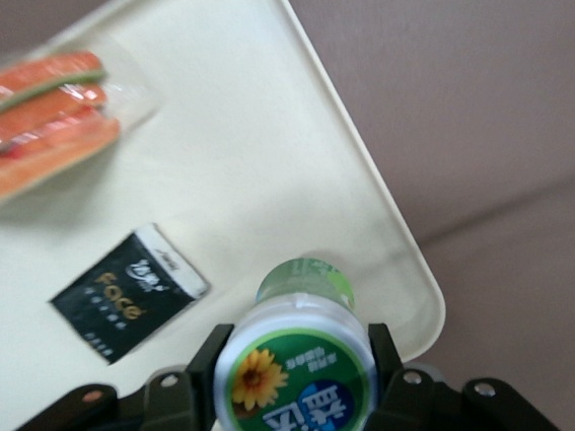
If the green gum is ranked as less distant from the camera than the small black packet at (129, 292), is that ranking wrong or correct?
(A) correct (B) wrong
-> A
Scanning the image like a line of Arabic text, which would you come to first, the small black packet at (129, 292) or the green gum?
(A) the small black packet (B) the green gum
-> B
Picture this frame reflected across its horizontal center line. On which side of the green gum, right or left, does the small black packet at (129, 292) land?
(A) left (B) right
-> A
